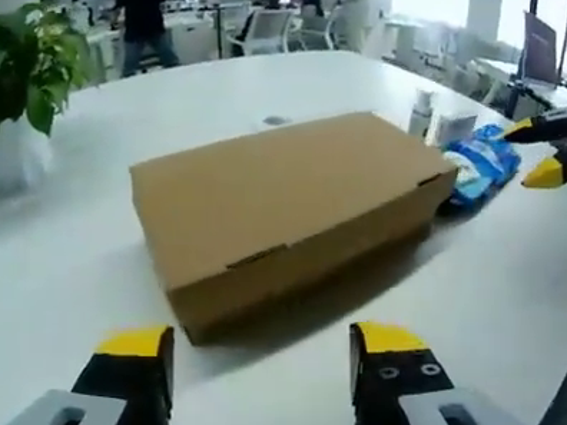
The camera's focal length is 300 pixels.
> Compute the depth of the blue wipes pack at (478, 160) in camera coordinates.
Approximately 41.1 cm.
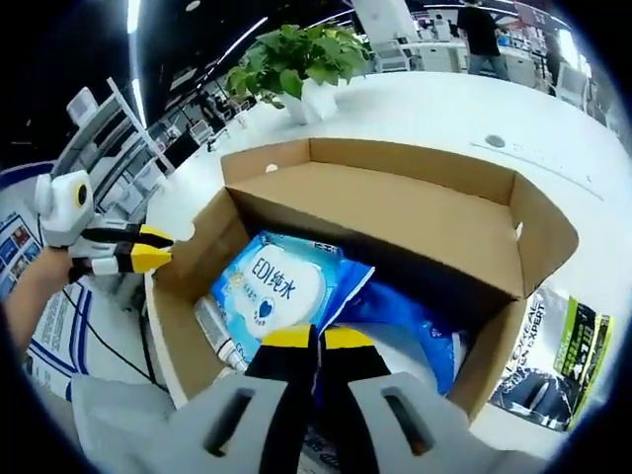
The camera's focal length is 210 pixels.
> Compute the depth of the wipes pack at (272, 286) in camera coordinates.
Approximately 16.1 cm.
